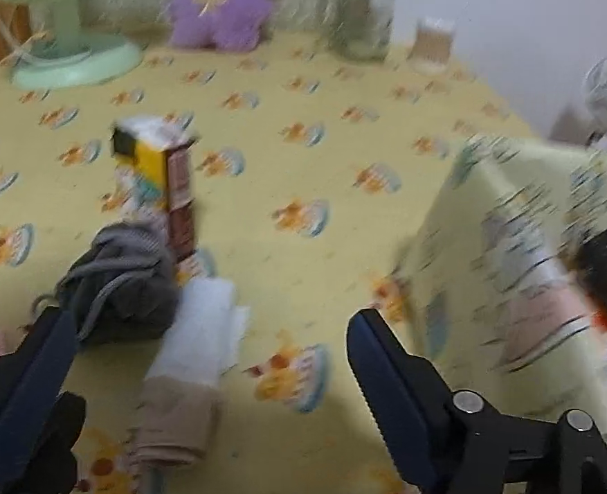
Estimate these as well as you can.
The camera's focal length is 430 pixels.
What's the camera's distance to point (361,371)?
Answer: It's about 11.1 cm away.
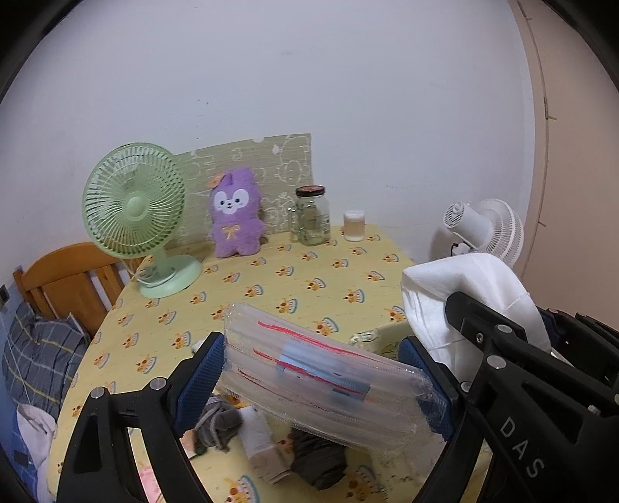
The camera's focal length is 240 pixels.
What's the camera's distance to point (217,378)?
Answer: It's about 9.2 cm away.
